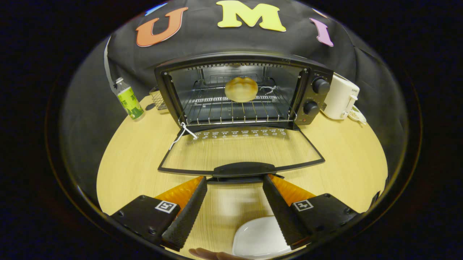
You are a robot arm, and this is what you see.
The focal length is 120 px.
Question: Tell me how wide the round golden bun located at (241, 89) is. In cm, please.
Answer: 6

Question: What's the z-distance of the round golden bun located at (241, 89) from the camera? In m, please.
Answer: 0.19

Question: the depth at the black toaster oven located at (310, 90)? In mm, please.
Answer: 178

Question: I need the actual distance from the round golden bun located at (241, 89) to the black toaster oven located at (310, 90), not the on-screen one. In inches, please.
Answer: 5

